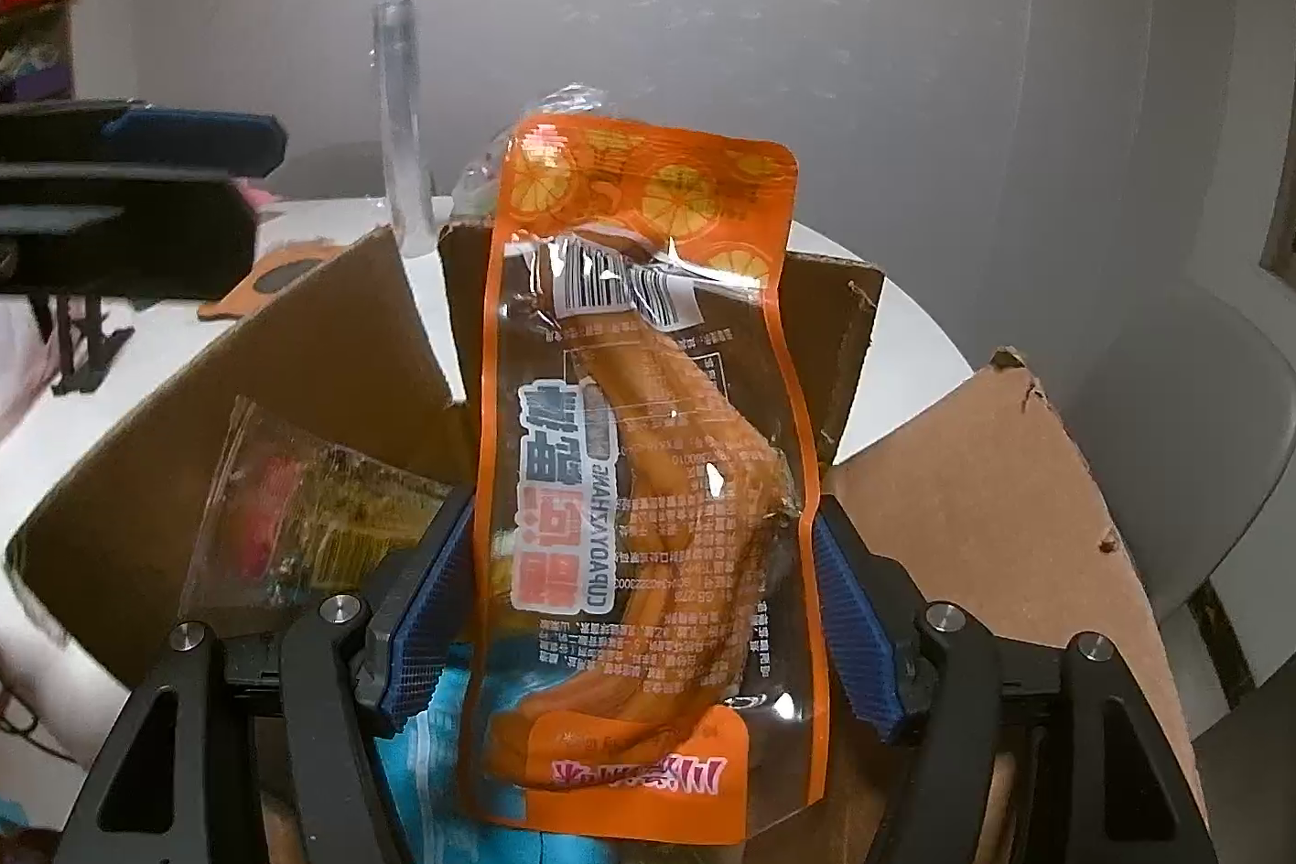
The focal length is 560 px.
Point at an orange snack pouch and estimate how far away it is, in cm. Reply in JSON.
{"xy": [645, 694], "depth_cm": 9.1}
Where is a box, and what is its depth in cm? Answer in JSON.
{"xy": [981, 491], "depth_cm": 11.4}
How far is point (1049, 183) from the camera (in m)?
1.041
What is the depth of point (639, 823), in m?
0.082
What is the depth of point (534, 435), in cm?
11.3
